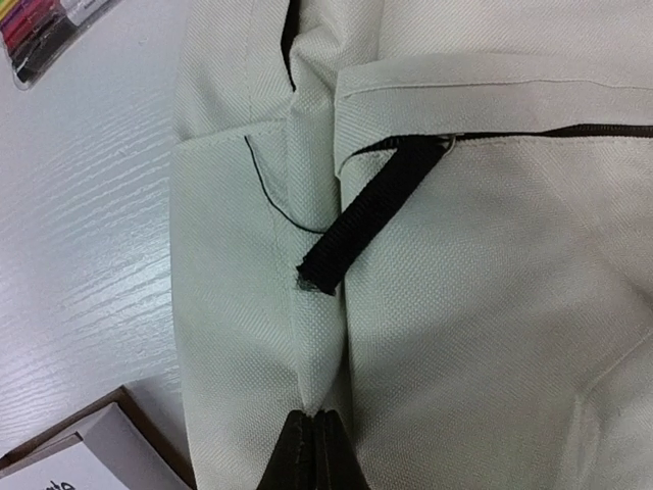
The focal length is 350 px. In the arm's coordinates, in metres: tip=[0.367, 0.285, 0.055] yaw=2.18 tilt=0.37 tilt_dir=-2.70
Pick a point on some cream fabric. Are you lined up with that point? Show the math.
Cream fabric: pixel (318, 392)
Where the gripper would land: (326, 421)
Offset right in the image ≈ -0.003 m
Offset up in the image ≈ 0.008 m
Image right, in the arm's axes = (cos(yaw), sin(yaw)) = (cos(2.18), sin(2.18)) = (-0.572, 0.820)
Image up, in the arm's axes = (-sin(yaw), cos(yaw)) = (-0.820, -0.572)
Move = offset right × image right + offset up × image up = -0.003 × (-0.572, 0.820) + 0.008 × (-0.820, -0.572) = (-0.005, -0.007) m
Target = tip + move = (0.367, 0.285) + (-0.005, -0.007) = (0.362, 0.278) m
Distance to move = √((-0.005)² + (-0.007)²) = 0.009 m
Lined up (within 0.02 m)? 0.009 < 0.02, so yes
